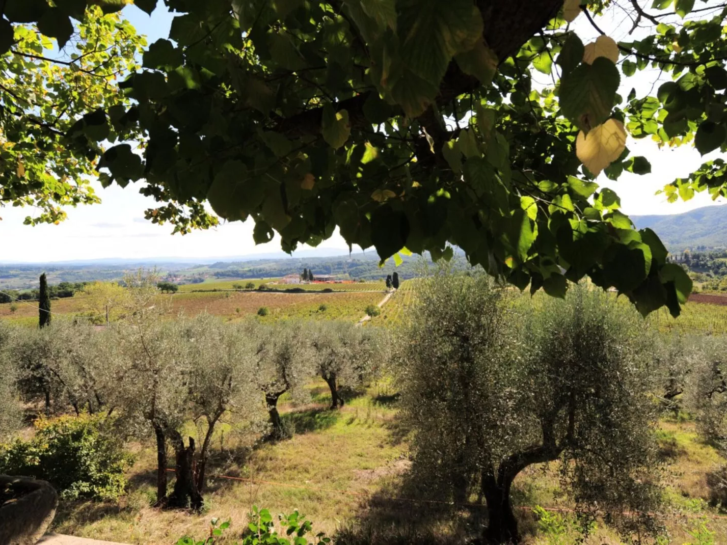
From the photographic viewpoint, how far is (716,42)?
248 cm

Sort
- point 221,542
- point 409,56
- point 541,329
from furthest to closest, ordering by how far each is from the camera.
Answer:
point 541,329 > point 221,542 > point 409,56

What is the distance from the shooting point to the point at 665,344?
78.3 feet

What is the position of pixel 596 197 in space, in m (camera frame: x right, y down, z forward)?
(1.21, -0.39, 1.86)

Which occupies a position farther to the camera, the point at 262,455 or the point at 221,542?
the point at 262,455

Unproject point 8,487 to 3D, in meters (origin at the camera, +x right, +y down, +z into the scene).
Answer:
(-6.21, 3.77, 6.61)

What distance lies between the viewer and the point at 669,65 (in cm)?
251

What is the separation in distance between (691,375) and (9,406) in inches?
1332

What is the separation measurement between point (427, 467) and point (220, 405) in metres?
8.85

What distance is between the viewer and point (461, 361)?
10606 mm

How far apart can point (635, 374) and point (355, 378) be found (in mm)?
22255

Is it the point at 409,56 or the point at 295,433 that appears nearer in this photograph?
the point at 409,56

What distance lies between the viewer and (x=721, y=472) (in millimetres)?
14727

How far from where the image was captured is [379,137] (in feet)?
5.99

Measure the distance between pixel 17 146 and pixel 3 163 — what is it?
878 mm

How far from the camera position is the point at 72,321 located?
28765mm

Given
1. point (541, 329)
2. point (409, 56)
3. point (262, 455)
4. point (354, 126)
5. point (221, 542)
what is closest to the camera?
point (409, 56)

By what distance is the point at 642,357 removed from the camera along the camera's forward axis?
35.8 feet

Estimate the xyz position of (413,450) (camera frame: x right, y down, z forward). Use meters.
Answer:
(1.57, 5.47, 11.18)

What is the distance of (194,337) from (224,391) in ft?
20.9

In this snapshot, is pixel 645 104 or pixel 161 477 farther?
pixel 161 477

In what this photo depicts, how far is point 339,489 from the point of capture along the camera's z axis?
14.8 meters

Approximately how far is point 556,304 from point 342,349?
68.1ft
